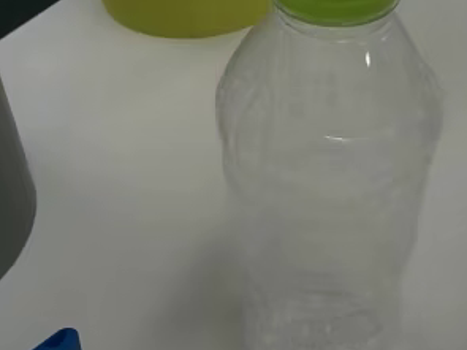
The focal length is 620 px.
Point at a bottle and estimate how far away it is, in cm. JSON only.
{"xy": [328, 130], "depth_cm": 15.9}
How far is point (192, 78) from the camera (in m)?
0.435
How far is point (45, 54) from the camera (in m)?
0.454
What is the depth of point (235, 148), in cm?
17.4
